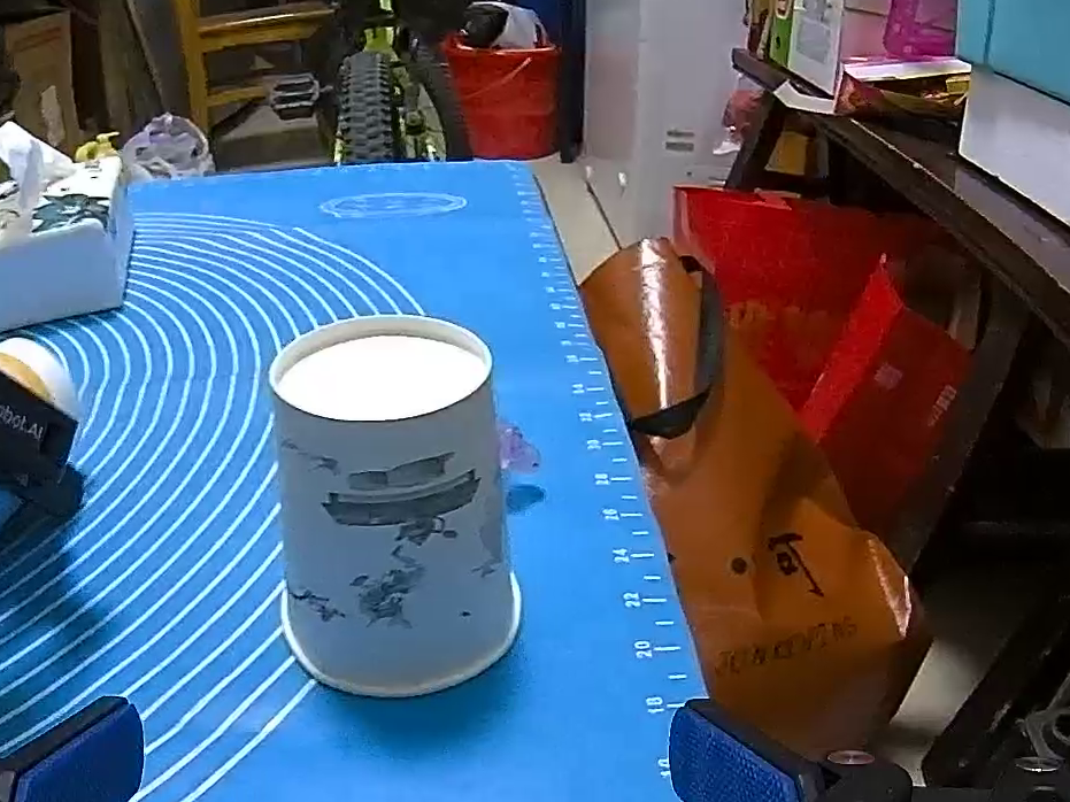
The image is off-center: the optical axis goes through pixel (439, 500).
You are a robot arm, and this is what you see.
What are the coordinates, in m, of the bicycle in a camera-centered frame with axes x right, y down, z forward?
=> [-0.041, -0.415, 0.787]
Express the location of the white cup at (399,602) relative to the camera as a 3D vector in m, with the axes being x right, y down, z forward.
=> [-0.005, 0.022, 0.204]
